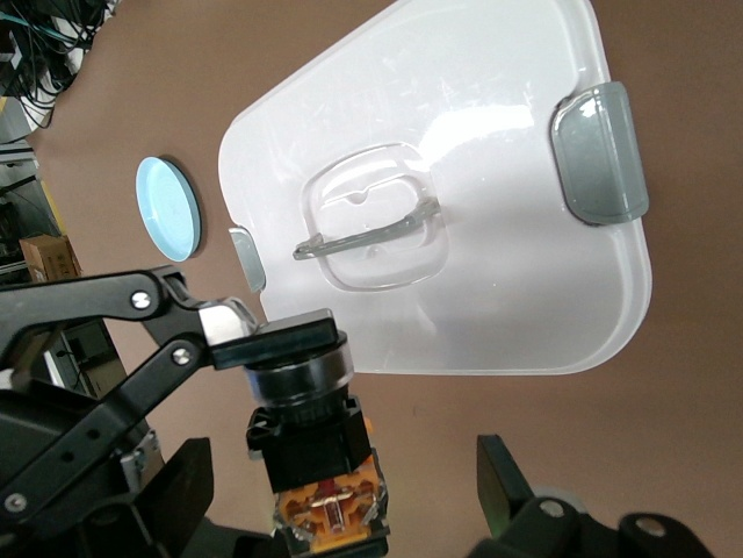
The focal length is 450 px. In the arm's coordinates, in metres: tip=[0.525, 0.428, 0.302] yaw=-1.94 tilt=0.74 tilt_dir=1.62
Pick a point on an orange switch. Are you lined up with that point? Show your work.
Orange switch: at (322, 464)
Going straight down, the gripper lands at: (511, 306)
Gap right in the image ≈ -0.010 m
Gap up in the image ≈ -0.013 m
Image right, in the arm's axes = (cos(yaw), sin(yaw)) = (cos(-1.94), sin(-1.94)) = (-0.361, -0.933)
Image up, in the arm's axes = (-sin(yaw), cos(yaw)) = (0.933, -0.361)
Move = gap right × image right + gap up × image up = -0.010 × (-0.361, -0.933) + (-0.013) × (0.933, -0.361) = (-0.009, 0.014) m
New position = tip + move = (0.525, 0.428) + (-0.009, 0.014) = (0.516, 0.442) m
Length of the move = √((-0.009)² + 0.014²) = 0.017 m
Lined up (within 0.02 m)? 0.017 < 0.02, so yes
